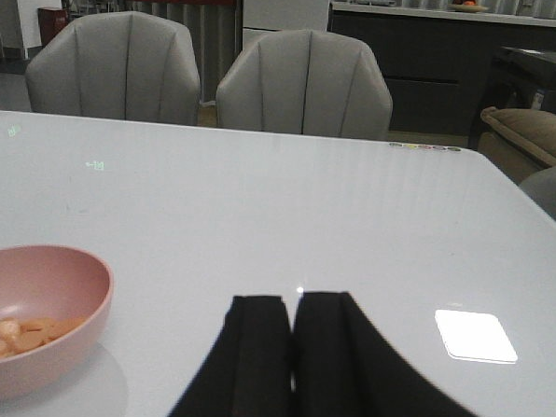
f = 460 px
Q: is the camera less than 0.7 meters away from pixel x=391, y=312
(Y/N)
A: Y
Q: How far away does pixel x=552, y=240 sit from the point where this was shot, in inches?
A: 22.5 inches
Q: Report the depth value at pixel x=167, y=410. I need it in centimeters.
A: 30.9 centimeters
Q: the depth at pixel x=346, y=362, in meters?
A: 0.085 meters
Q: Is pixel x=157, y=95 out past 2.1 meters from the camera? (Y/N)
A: N
